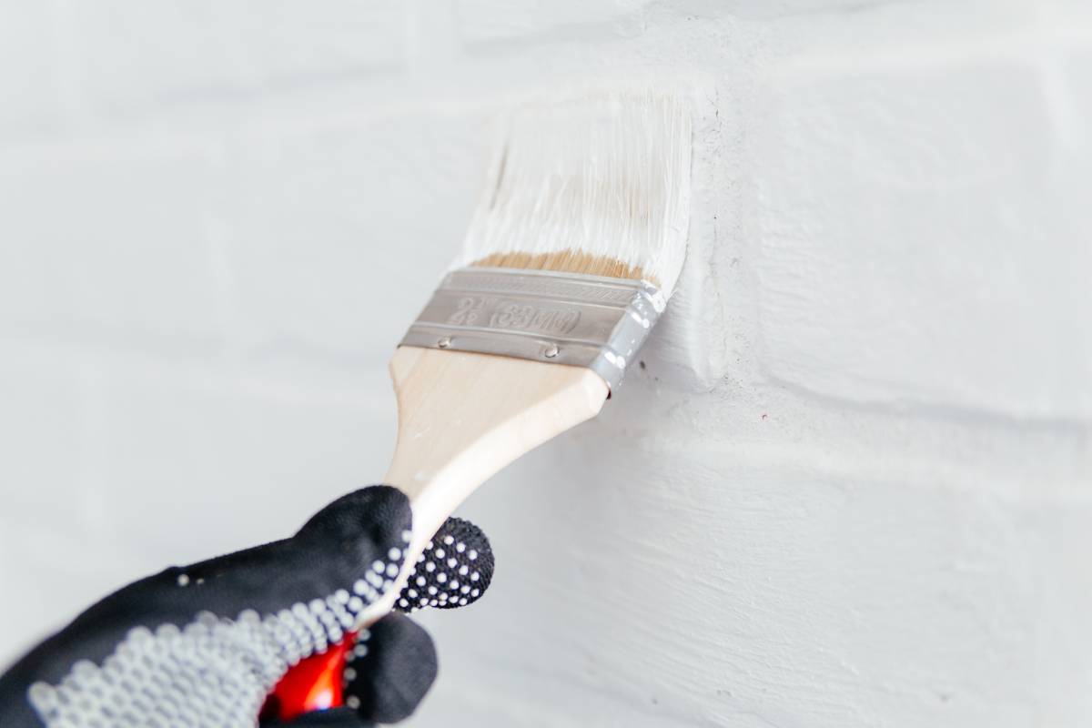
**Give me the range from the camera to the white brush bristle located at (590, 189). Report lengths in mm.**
About 522 millimeters.

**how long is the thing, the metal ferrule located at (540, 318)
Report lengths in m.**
It measures roughly 0.072 meters.

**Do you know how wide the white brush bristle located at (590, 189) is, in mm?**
I'd estimate 59 millimeters.

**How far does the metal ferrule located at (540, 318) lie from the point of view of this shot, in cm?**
About 49.5 centimeters from the camera.

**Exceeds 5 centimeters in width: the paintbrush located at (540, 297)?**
yes

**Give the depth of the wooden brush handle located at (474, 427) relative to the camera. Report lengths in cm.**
It's 47.8 centimeters away.

